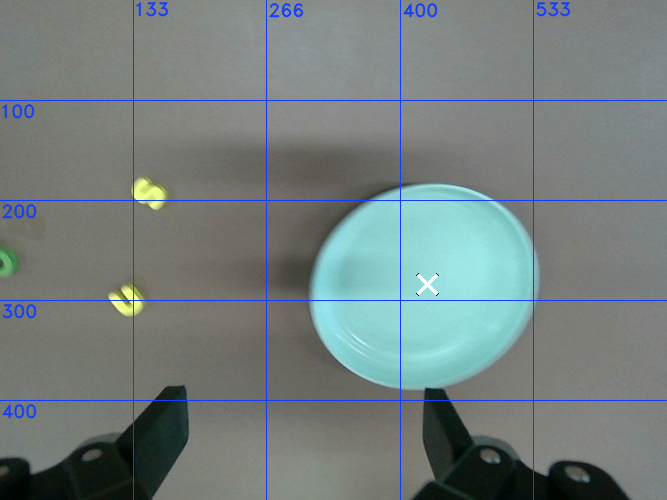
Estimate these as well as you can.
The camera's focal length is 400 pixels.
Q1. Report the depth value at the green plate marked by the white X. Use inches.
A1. 14.6 in.

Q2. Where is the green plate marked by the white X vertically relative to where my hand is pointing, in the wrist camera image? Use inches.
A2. Up 0.2 in.

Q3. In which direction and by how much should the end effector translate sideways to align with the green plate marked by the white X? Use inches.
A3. Right 3.8 in.

